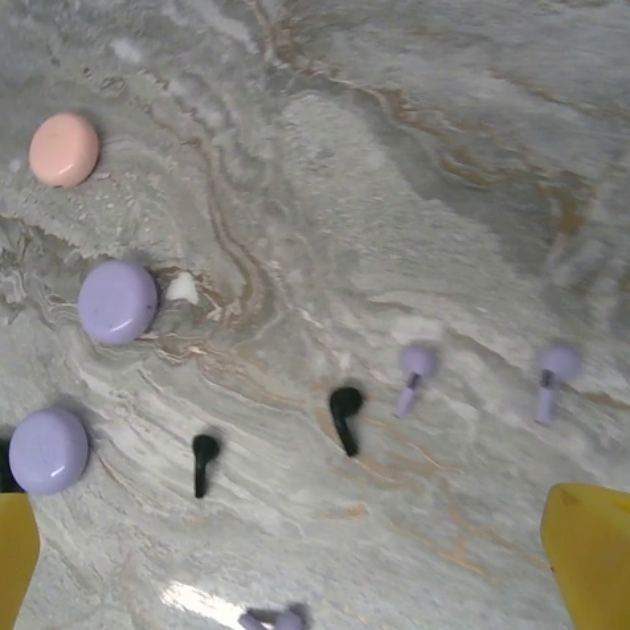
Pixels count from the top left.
<question>Suppose someone rolled the pink disc directly at the tiny black stemmed earbuds @ (346, 417). Would it head toward the left or right of the photo?</question>
<answer>Right.</answer>
<question>After a quarter turn clockwise of the image, which of the tiny black stemmed earbuds @ (346, 417) or the pink disc lies closer to the left edge?</question>
<answer>The tiny black stemmed earbuds.</answer>
<question>To protect a centred gripper from the pink disc, on which side should a bumper pad go, right or left?</question>
<answer>Left.</answer>
